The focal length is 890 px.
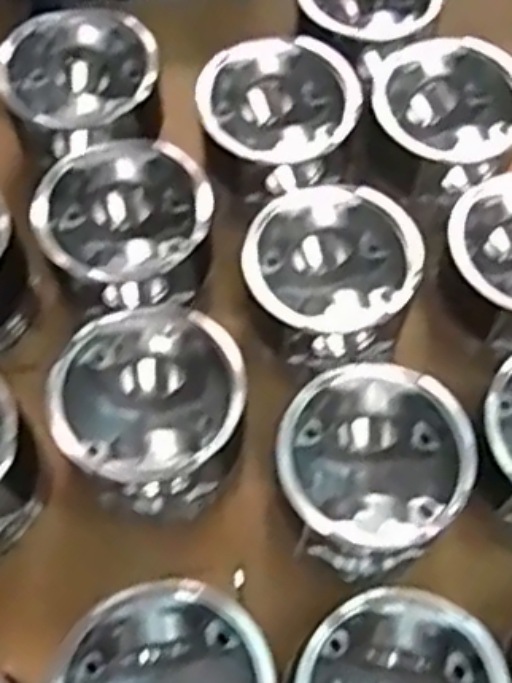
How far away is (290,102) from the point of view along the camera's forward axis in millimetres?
691

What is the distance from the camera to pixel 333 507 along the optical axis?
0.517 metres

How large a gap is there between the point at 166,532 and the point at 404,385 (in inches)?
7.27

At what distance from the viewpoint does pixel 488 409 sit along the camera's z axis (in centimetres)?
53.8

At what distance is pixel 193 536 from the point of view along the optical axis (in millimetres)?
587

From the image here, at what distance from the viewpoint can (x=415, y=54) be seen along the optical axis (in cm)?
66.4

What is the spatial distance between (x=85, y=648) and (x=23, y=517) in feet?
0.356

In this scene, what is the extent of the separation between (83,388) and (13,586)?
13.6cm

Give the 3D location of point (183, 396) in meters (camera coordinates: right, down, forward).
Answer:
(-0.046, 0.035, 0.578)

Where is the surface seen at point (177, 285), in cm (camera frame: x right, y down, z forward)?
(-5.4, -3.9, 61.6)

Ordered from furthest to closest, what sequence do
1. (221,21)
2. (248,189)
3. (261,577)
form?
(221,21)
(248,189)
(261,577)

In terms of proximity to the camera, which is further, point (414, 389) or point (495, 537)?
point (495, 537)

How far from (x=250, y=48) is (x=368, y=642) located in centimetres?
41.9

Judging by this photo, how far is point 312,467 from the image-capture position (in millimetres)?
565

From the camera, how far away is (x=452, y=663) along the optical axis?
1.649 ft

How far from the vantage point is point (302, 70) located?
675 mm

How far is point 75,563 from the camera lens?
0.581 meters

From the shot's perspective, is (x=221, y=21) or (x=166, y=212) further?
(x=221, y=21)

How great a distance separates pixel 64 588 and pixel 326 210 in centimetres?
30.1

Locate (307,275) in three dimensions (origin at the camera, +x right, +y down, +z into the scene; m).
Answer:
(0.036, -0.046, 0.618)

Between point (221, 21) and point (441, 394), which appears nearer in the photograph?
point (441, 394)

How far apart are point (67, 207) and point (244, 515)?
24.2cm

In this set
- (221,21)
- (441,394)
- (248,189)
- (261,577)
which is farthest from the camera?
(221,21)
